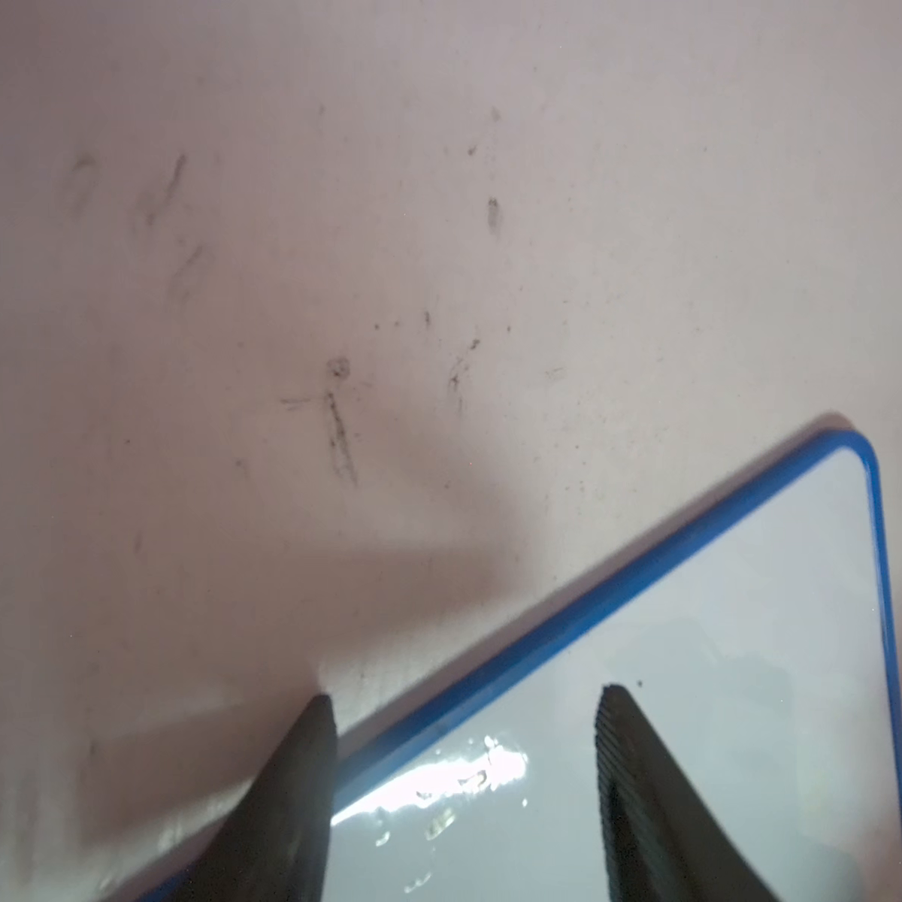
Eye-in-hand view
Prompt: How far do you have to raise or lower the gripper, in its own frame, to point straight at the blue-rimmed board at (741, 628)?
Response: 26 millimetres down

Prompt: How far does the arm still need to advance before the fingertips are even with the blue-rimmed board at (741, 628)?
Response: Approx. 49 millimetres

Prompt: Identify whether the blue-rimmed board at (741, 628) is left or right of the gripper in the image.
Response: Right

